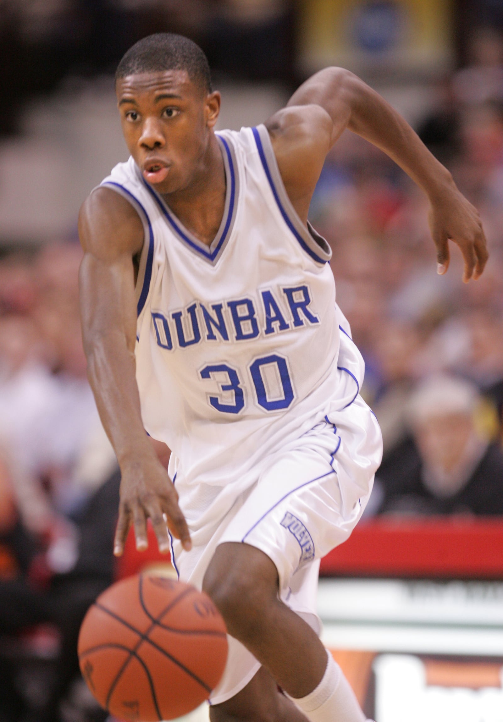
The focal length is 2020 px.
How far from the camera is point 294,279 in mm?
6852

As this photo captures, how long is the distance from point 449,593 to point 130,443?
4.64 m

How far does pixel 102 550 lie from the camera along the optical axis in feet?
38.9

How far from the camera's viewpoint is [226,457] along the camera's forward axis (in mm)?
6961

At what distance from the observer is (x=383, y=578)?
401 inches

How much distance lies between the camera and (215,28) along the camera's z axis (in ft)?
81.2

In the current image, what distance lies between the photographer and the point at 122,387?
5832mm

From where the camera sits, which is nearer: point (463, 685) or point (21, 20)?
point (463, 685)

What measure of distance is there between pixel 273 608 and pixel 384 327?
29.3 ft

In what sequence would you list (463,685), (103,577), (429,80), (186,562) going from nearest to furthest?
(186,562)
(463,685)
(103,577)
(429,80)

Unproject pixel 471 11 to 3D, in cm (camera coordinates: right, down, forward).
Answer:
(258, -410, 2372)

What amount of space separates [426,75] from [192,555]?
17.3 metres

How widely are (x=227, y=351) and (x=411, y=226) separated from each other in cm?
1089

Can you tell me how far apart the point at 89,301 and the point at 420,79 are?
18228 millimetres

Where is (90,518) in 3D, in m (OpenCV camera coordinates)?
(-0.97, 0.95, 12.23)

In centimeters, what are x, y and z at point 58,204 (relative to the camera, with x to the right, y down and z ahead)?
(-250, -203, 2620)

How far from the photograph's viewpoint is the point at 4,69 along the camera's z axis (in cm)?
2569

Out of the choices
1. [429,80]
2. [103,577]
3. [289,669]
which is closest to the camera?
[289,669]

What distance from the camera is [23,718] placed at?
39.4 feet

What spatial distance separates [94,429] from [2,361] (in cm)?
294

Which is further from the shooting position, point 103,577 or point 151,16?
point 151,16

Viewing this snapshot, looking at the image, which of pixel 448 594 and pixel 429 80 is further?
pixel 429 80

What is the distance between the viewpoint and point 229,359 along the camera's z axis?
6.84m
